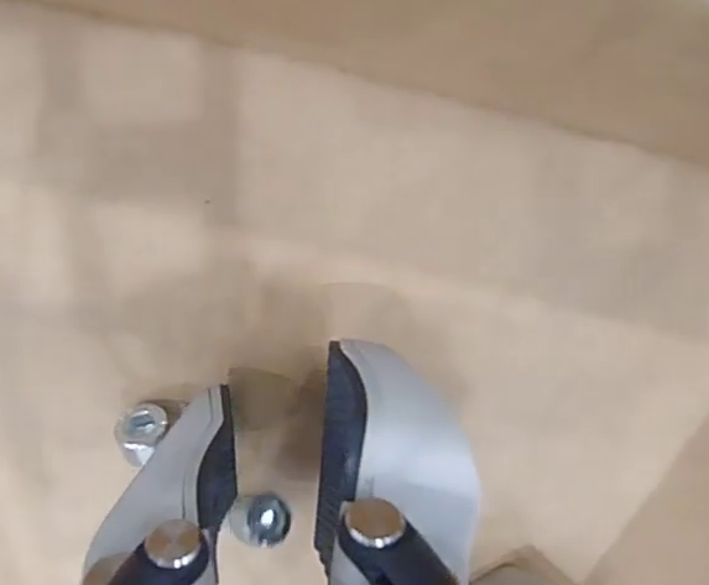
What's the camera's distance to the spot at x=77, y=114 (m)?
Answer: That's 0.095m.
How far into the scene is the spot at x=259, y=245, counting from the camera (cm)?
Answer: The spot at x=259, y=245 sits about 10.8cm away.
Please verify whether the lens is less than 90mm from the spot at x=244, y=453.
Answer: no
